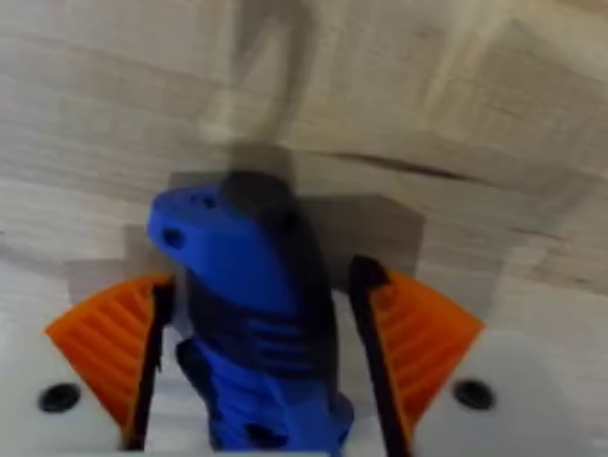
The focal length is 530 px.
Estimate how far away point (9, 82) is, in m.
0.151
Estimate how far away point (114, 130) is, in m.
0.162
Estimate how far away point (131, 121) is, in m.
0.161
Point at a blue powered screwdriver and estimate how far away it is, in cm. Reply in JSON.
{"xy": [228, 227], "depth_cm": 16.7}
